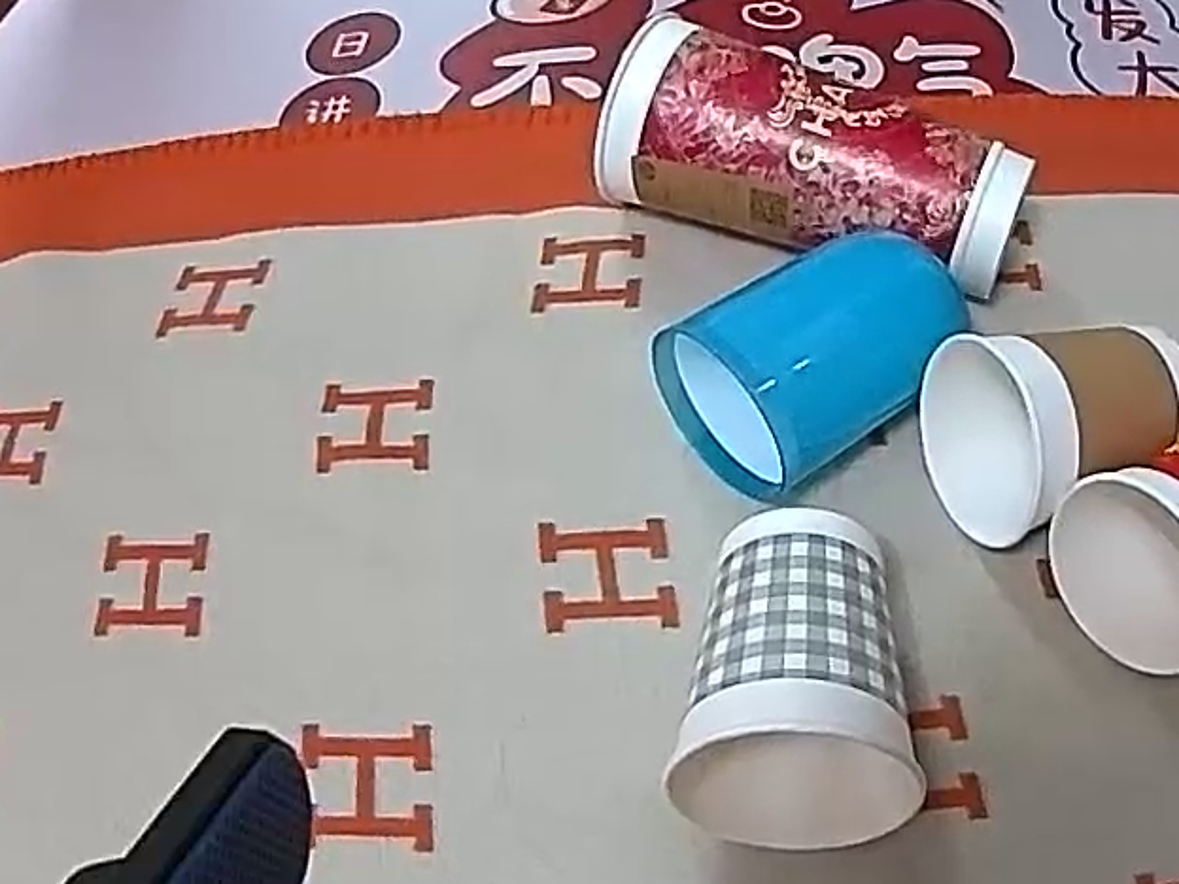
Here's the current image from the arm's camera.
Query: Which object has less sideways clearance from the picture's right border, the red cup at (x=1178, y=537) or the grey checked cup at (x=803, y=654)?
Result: the red cup
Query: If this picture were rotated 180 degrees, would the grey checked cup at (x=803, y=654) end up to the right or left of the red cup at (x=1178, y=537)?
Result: right
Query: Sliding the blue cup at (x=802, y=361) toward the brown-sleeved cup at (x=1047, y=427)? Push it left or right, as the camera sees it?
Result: right
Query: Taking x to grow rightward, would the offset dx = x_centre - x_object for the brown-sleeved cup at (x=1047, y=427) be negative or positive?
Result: negative
